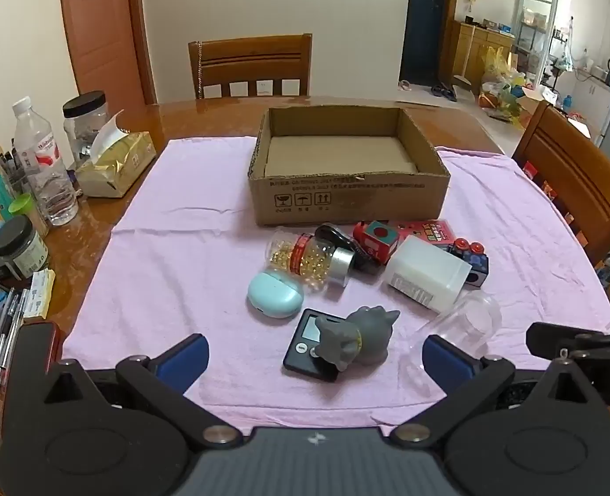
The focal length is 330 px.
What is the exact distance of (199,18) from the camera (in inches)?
68.33

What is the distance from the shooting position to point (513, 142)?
241.4cm

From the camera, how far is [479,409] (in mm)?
64

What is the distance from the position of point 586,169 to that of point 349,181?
0.54 meters

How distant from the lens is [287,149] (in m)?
0.55

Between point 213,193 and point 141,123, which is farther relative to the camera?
point 141,123

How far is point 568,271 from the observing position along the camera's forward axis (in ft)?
1.22

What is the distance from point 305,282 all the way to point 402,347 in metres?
0.13

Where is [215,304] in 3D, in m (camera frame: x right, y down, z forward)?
(-0.098, 0.060, 0.345)

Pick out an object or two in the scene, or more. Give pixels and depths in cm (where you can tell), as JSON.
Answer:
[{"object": "teal case", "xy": [274, 294], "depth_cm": 33.1}, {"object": "dark toy block", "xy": [474, 257], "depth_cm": 35.9}, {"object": "red cube", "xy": [375, 239], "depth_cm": 35.0}, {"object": "capsule bottle", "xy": [307, 261], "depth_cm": 34.7}, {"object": "clear jar", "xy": [465, 323]}, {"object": "grey figurine", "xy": [358, 336], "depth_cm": 26.6}]

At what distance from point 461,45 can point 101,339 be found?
412.6cm

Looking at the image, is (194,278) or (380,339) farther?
(194,278)

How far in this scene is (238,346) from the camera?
310mm

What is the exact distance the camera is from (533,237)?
416mm

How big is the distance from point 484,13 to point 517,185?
399.1 centimetres

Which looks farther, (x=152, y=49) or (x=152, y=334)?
(x=152, y=49)

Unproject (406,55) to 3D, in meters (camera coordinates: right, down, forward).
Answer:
(1.257, -2.457, 3.505)

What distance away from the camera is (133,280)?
36.3 cm
